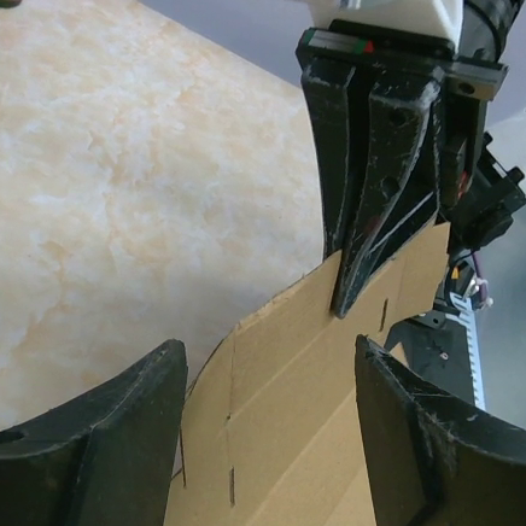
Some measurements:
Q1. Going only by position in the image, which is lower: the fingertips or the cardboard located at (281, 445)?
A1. the cardboard located at (281, 445)

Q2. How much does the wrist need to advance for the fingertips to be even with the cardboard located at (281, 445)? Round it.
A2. approx. 1 inch

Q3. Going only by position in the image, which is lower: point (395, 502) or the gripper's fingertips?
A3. point (395, 502)

